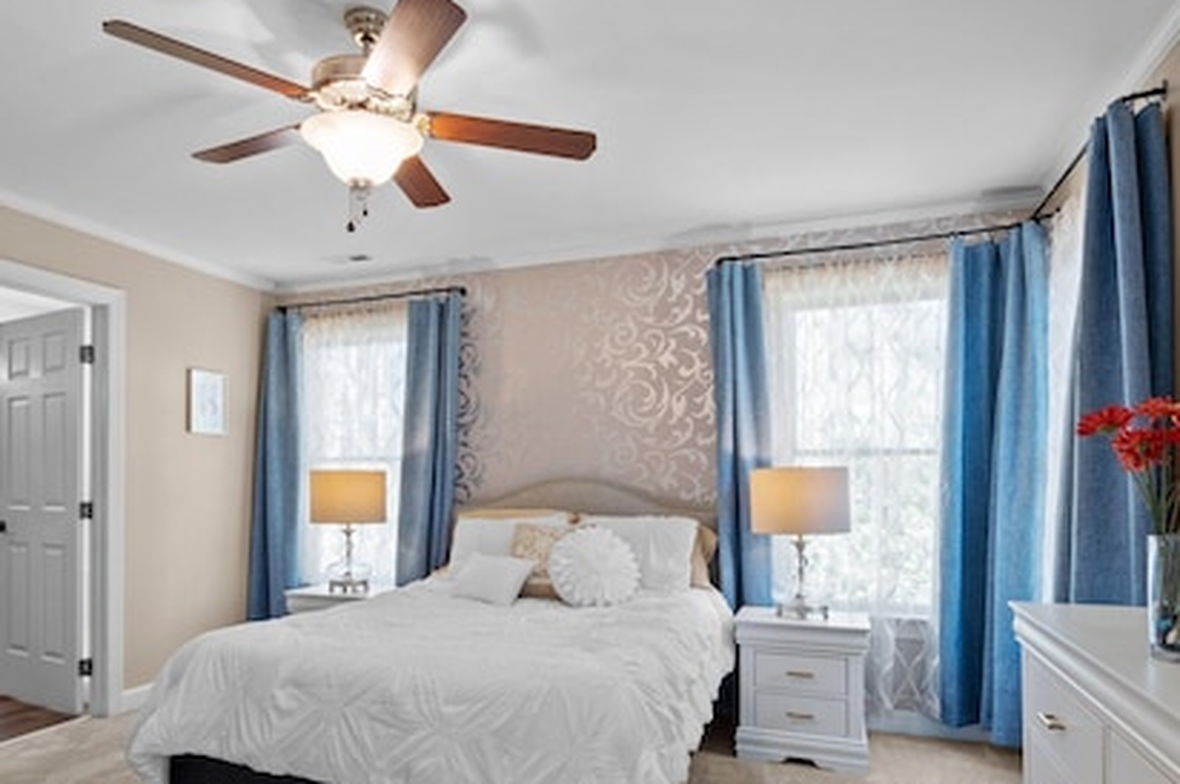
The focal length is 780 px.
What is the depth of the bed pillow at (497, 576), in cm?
361.5
